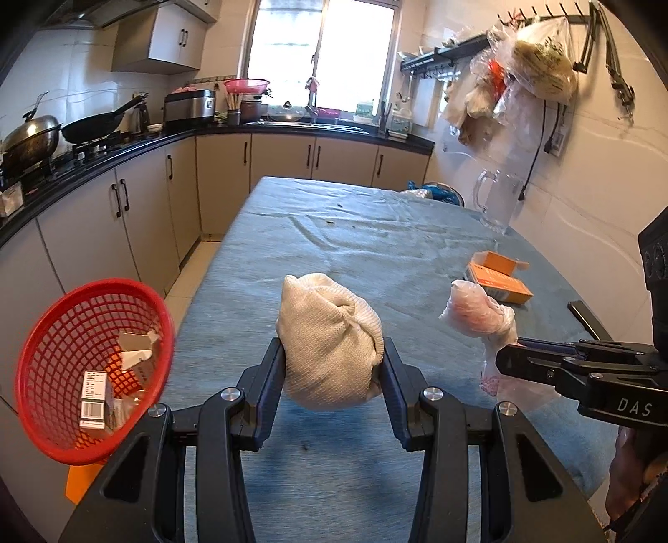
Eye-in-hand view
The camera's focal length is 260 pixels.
i need the depth for the point at (233, 118)
1) 87.4 inches
2) 47.0 inches
3) 25.3 inches
2

i need the depth for the point at (157, 259)
1) 21.9 inches
2) 137.7 inches
3) 74.6 inches
4) 40.4 inches
4

i need the depth for the point at (457, 270)
1) 23.3 inches
2) 39.8 inches
3) 8.0 inches
4) 13.7 inches
4

